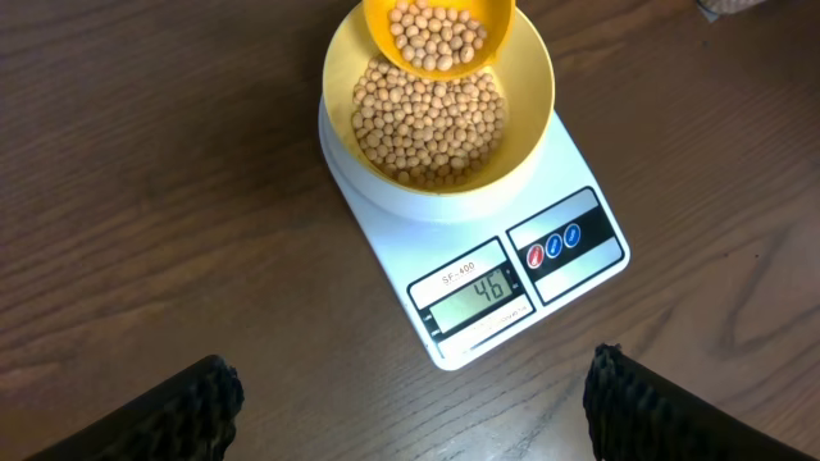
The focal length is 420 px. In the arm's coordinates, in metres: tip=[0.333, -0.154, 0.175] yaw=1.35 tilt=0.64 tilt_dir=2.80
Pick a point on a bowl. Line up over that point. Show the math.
Bowl: at (344, 90)
Where the gripper would land: (387, 332)
Offset right in the picture: about -0.029 m
Offset up in the picture: about 0.133 m
Picture right, in the arm's axes = (cos(yaw), sin(yaw)) = (cos(1.35), sin(1.35)) = (0.219, 0.976)
Picture up, in the arm's axes = (-sin(yaw), cos(yaw)) = (-0.976, 0.219)
Move = offset right * picture right + offset up * picture up = -0.029 * (0.219, 0.976) + 0.133 * (-0.976, 0.219) = (-0.136, 0.001) m
Goal = tip + move = (0.333, -0.154) + (-0.136, 0.001) = (0.197, -0.153) m
Length of the move = sqrt((-0.136)^2 + 0.001^2) = 0.136 m
Already lined up (within 0.02 m)? 0.136 >= 0.02, so no
